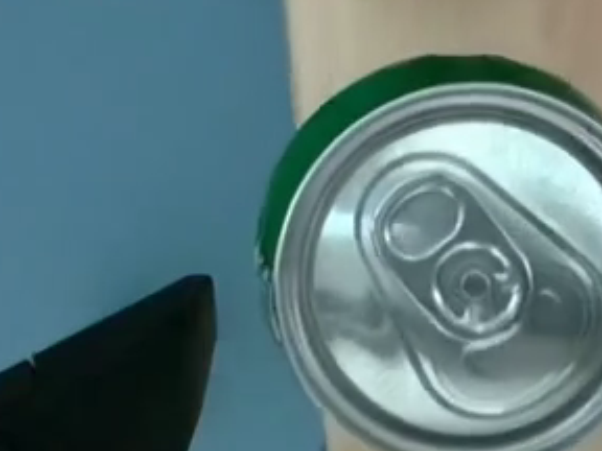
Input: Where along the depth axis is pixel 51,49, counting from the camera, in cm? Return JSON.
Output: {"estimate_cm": 37.3}
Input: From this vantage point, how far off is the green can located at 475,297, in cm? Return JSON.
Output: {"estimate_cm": 9.5}
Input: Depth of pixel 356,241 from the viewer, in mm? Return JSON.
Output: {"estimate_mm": 96}
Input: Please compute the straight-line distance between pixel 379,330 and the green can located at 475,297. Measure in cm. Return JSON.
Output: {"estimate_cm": 1.5}
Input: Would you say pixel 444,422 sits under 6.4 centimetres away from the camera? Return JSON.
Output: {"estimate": false}
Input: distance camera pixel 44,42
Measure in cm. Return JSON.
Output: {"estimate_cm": 37.3}
